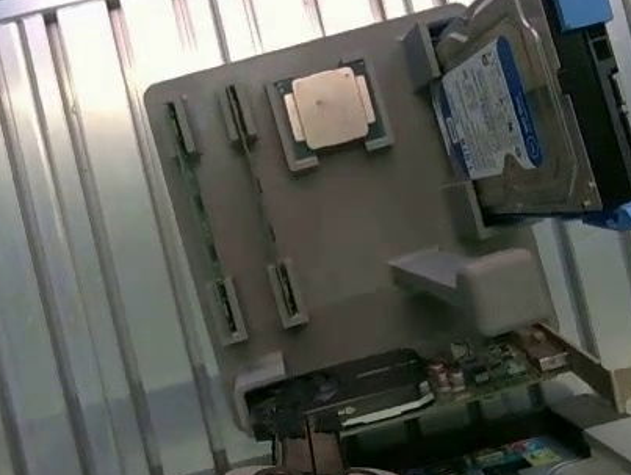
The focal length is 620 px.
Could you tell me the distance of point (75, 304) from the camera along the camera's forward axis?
37.0cm

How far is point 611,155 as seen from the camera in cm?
23.5

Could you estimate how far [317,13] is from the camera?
0.380m

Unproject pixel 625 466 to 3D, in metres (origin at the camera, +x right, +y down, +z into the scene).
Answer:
(0.147, 0.108, 0.307)

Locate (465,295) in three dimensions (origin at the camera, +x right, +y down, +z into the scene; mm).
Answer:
(59, 23, 249)

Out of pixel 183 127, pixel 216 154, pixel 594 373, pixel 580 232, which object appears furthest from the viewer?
pixel 580 232

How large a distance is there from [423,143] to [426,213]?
0.140 ft

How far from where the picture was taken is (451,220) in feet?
1.245

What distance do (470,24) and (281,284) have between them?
6.68 inches

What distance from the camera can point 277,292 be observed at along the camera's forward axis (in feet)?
1.162

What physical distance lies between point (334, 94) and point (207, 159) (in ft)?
0.276

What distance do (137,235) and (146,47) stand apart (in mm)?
116

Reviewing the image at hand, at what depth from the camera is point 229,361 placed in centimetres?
36.9

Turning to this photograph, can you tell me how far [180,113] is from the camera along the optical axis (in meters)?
0.342

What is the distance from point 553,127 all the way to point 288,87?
162mm

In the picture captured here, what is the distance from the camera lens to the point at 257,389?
0.339 m

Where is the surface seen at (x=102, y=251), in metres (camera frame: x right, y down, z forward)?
(-0.131, 0.009, 0.371)

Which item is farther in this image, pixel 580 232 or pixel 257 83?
pixel 580 232

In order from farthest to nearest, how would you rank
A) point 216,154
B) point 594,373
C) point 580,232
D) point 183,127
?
point 580,232, point 216,154, point 183,127, point 594,373

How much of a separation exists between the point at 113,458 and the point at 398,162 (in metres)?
0.250

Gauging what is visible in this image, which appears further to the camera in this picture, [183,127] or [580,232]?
[580,232]

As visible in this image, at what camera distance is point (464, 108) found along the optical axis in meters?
0.328

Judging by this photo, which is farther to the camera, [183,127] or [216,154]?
[216,154]
